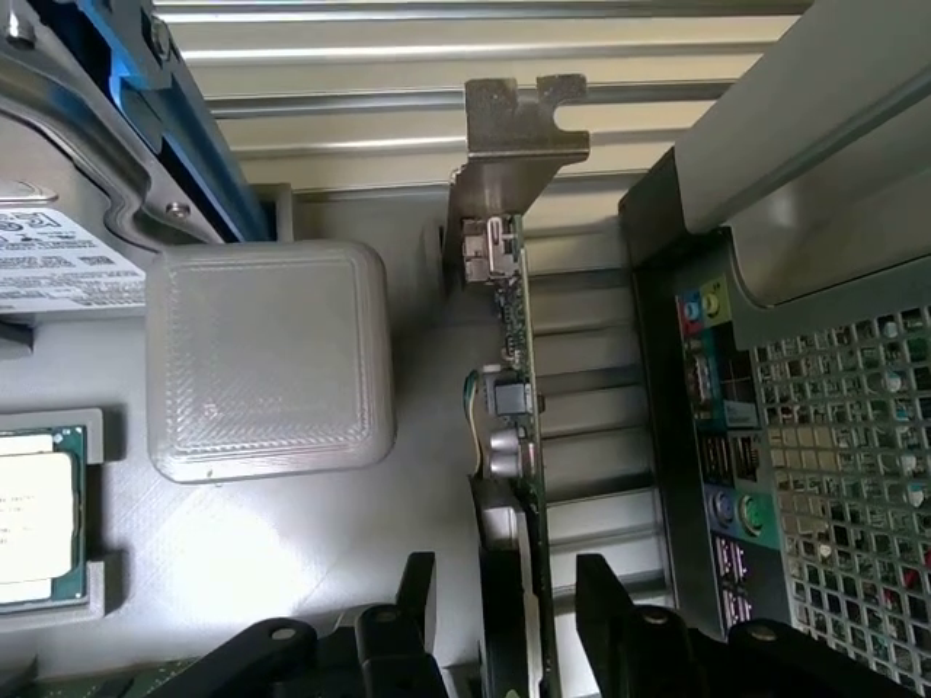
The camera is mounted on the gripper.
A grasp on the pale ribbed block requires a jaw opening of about 2.8cm.
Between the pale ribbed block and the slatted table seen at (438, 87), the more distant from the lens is the slatted table.
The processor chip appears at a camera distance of 17.0cm.
